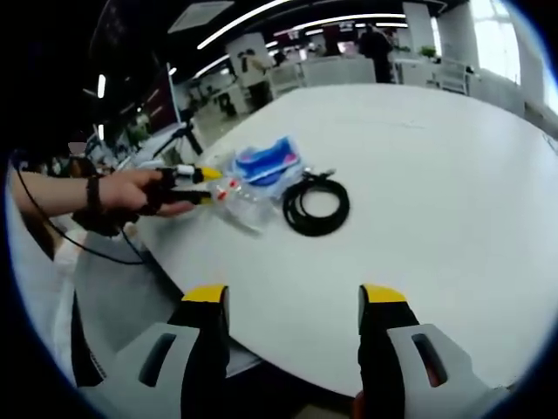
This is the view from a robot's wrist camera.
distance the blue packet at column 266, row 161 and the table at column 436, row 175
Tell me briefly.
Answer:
~347 millimetres
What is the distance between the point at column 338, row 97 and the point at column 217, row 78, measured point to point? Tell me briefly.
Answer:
I'd say 4484 millimetres.
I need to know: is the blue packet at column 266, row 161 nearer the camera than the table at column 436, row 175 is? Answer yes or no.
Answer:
No
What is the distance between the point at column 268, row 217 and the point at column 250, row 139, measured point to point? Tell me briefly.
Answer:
Close to 386 millimetres.
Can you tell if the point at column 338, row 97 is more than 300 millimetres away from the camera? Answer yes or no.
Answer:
Yes
